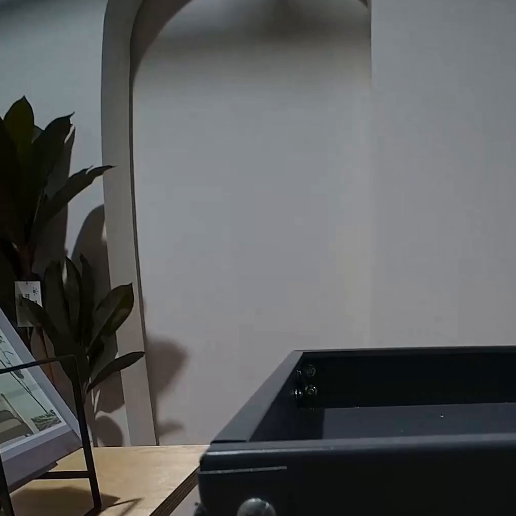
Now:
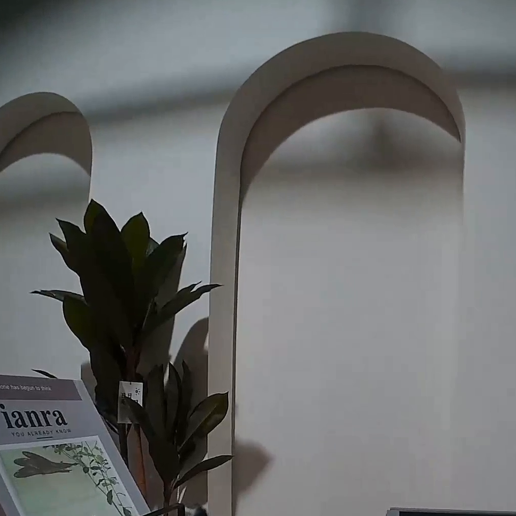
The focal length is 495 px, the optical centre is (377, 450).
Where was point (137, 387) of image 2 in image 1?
[34, 287]
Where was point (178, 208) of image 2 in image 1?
[64, 92]
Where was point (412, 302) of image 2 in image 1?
[323, 177]
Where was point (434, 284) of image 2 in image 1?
[346, 157]
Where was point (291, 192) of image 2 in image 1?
[186, 65]
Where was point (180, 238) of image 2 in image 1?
[66, 120]
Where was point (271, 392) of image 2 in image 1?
[180, 283]
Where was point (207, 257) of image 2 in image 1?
[98, 142]
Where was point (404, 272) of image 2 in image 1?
[313, 145]
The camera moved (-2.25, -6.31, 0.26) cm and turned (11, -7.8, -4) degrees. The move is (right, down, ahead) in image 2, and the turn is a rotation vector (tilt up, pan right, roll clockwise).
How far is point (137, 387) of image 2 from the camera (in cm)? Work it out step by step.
Same point in image 1: (34, 287)
Lens distortion: too large to triangulate
Depth ≈ 144.8 cm
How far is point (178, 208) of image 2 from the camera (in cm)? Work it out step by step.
Same point in image 1: (64, 92)
Lens distortion: too large to triangulate
Depth ≈ 154.8 cm
